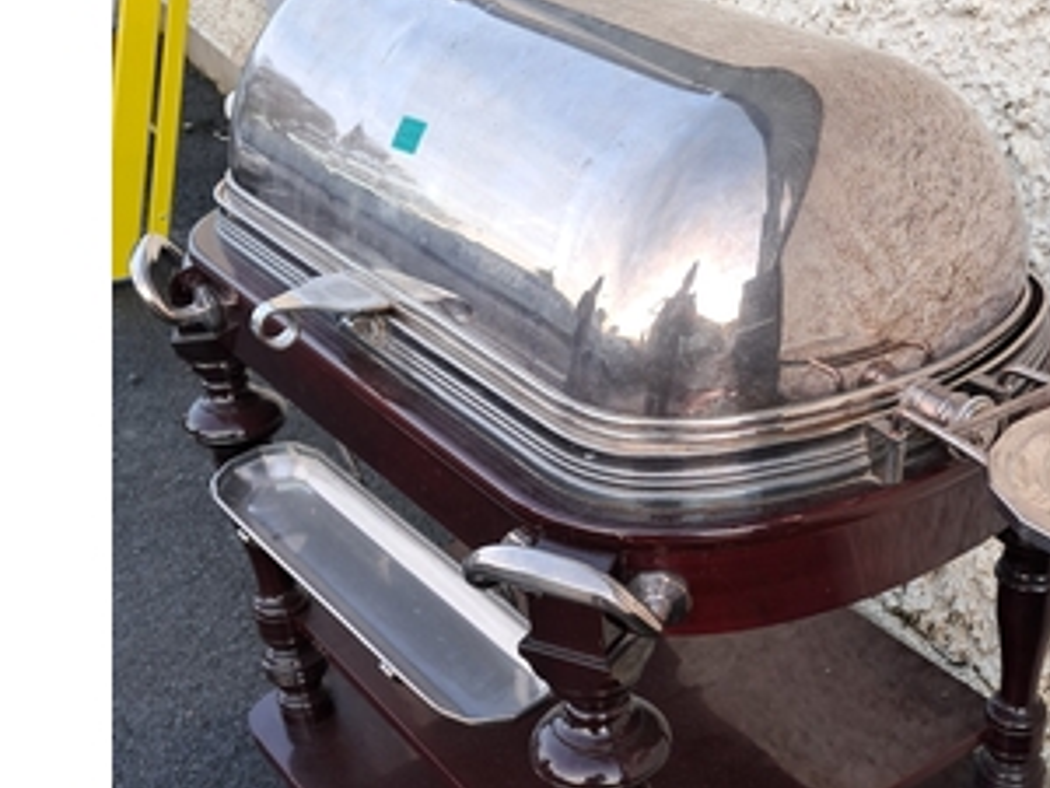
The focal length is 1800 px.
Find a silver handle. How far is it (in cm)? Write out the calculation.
Pixel: (582, 583)
Edge pixels: (467, 558), (687, 611)
Size in pixels = sqrt((687 - 467)**2 + (611 - 558)**2) = 226 px
Actual size ~ 16.0 cm
Depth = focal length * actual size / size in pixels = 1800 * 16.0 / 226 = 127.4 cm
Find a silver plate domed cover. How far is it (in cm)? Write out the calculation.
Pixel: (621, 190)
Edge pixels: (236, 92), (1027, 295)
Size in pixels = sqrt((1027 - 236)**2 + (295 - 92)**2) = 817 px
Actual size ~ 62.2 cm
Depth = focal length * actual size / size in pixels = 1800 * 62.2 / 817 = 137.0 cm
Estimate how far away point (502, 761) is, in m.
1.773
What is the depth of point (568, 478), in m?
1.338
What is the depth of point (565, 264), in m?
1.328
